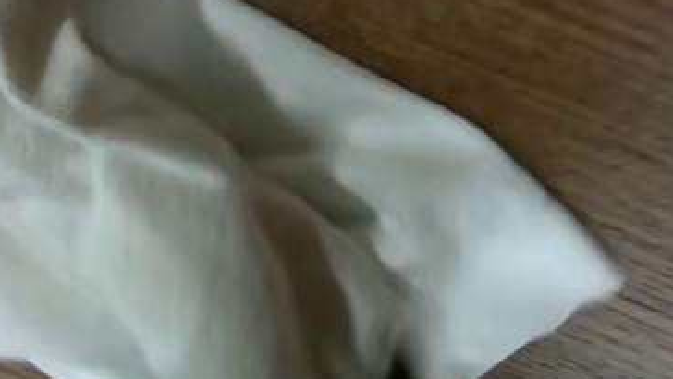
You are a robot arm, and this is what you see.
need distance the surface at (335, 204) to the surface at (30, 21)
4.5 cm
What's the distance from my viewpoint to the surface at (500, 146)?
7.9 cm
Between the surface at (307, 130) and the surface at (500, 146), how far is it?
2.5 cm
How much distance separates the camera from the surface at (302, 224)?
8.0 cm
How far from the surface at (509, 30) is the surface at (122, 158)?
5.0 cm
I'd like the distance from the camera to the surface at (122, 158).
7.4 cm
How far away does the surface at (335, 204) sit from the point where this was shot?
8.2 cm
